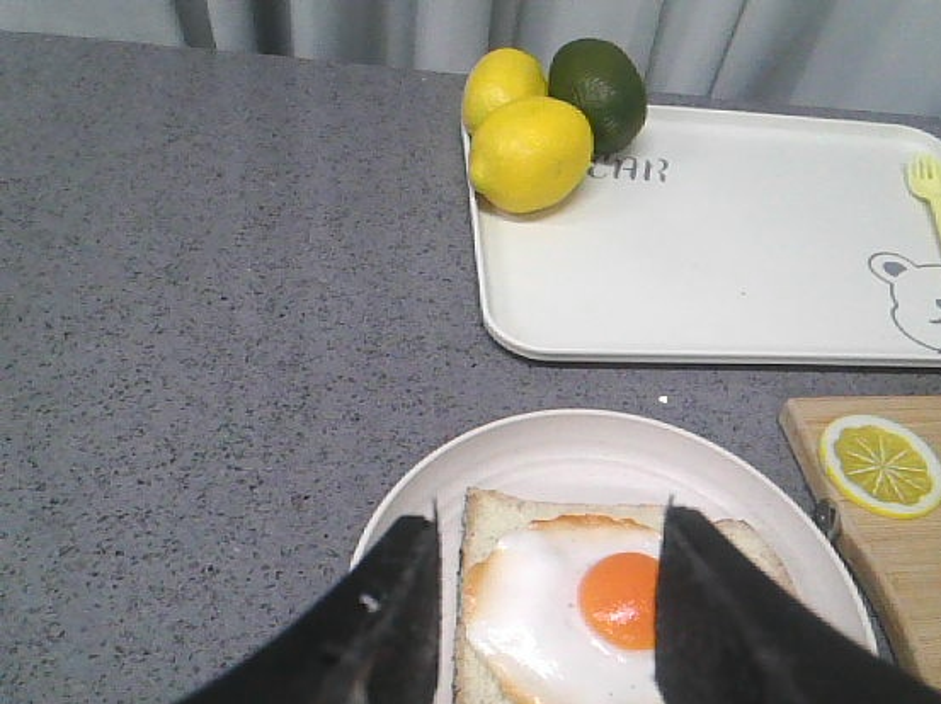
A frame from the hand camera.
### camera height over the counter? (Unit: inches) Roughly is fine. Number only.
12

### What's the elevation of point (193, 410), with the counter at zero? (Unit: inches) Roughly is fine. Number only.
0

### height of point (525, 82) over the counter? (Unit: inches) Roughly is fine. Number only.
2

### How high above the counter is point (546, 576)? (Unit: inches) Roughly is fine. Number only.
1

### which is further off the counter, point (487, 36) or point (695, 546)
point (695, 546)

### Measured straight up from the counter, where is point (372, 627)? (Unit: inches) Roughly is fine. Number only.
9

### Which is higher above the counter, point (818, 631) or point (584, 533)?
point (818, 631)

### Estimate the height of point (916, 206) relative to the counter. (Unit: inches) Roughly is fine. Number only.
0

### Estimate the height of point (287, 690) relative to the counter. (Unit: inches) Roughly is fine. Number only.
9

